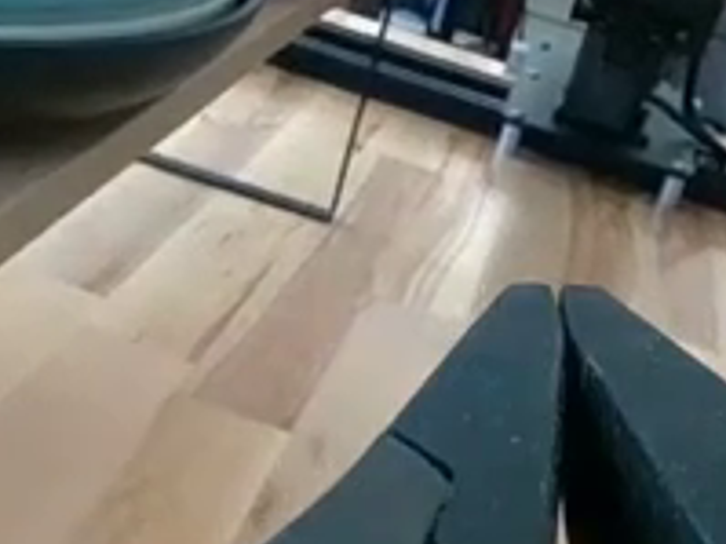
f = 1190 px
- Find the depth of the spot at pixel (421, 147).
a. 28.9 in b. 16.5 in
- a
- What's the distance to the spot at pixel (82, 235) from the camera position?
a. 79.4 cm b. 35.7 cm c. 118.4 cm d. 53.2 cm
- d
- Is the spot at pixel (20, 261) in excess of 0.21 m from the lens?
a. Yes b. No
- a
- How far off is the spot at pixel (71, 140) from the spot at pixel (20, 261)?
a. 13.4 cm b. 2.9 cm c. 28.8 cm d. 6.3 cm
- c
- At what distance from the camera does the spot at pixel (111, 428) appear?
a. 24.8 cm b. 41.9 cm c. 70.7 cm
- b
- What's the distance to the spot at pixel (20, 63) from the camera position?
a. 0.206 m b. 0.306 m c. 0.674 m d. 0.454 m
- a
